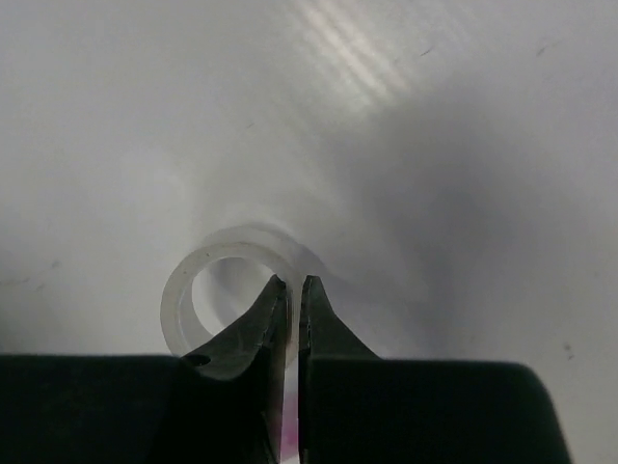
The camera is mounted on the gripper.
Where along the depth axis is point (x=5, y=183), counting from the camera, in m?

0.171m.

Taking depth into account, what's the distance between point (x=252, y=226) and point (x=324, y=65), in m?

0.063m.

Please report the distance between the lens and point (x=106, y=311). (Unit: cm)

17.8cm.

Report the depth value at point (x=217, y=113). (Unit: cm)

14.8cm.

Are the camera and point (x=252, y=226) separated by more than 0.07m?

Yes.

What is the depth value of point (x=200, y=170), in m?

0.154m.

